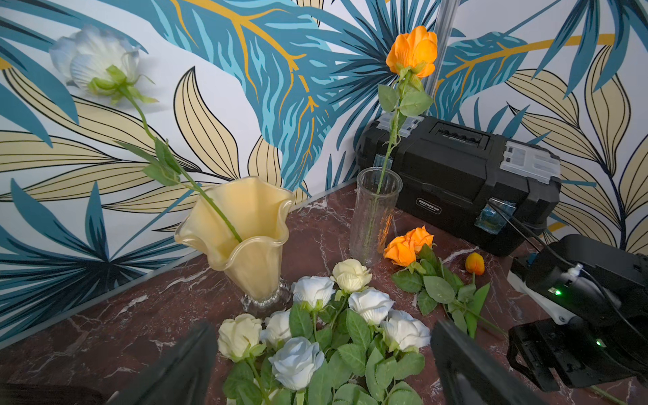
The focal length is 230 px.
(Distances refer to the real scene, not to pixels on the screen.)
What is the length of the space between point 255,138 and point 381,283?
39.7cm

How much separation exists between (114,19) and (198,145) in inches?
7.42

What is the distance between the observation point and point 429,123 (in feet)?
1.936

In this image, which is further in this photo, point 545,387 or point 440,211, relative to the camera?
point 440,211

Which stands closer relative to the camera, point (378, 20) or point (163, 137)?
point (163, 137)

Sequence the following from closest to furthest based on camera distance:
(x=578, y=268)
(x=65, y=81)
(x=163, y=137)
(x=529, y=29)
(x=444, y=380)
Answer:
(x=444, y=380) < (x=578, y=268) < (x=65, y=81) < (x=163, y=137) < (x=529, y=29)

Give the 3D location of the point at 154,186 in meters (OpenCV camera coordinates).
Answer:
(-0.318, -0.027, 0.427)

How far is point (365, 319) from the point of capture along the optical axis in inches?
15.11

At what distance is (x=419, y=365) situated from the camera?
1.142 feet

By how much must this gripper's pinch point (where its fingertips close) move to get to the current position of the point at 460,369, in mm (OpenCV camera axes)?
(47, 4, -17)

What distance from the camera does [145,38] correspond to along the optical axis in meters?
0.321

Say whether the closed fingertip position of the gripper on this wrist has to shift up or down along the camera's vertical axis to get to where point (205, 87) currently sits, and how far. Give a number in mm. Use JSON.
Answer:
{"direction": "up", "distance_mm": 236}

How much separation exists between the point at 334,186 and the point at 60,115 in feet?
1.899

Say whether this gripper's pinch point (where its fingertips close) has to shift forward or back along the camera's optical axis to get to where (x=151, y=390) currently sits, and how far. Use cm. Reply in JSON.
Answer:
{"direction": "back", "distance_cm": 3.3}

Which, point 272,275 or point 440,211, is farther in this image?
point 440,211

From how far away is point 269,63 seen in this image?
1.424ft

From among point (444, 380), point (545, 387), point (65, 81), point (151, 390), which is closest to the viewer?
point (151, 390)

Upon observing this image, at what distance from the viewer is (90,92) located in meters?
0.274

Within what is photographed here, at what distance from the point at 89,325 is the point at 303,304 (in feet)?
1.300

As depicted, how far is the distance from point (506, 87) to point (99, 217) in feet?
2.977

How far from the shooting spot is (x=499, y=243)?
504mm

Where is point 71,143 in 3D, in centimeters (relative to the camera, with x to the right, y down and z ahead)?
(-37.0, -8.0, 33.1)

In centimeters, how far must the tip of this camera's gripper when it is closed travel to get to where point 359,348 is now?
30.8

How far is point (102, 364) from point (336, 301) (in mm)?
399

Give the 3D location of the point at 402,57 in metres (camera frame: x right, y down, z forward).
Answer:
(0.127, -0.217, 0.366)

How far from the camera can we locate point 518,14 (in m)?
0.493

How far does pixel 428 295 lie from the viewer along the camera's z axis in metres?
0.457
